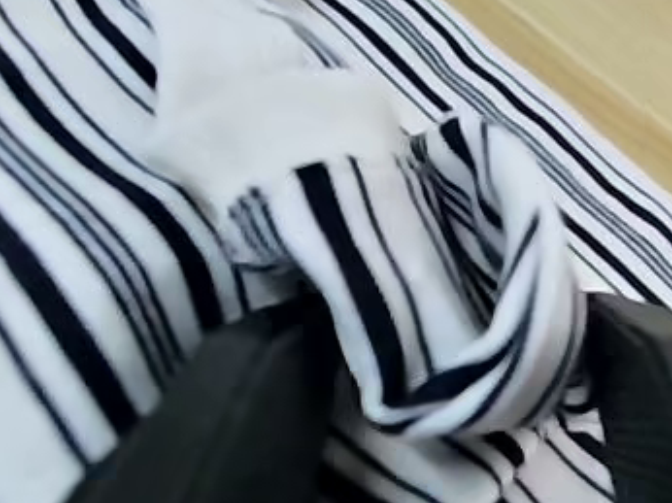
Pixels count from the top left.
The camera is separated from point (513, 395) by eight centimetres.
The camera sees point (41, 395) at a depth of nine centimetres.
The distance from the camera to point (515, 457) is nine centimetres.
The distance from the camera to point (12, 476) is eight centimetres.
The camera is separated from point (247, 375) by seven centimetres.
In this image, the depth of point (373, 315) is roughly eight centimetres.
The photo places point (241, 224) at a depth of nine centimetres.
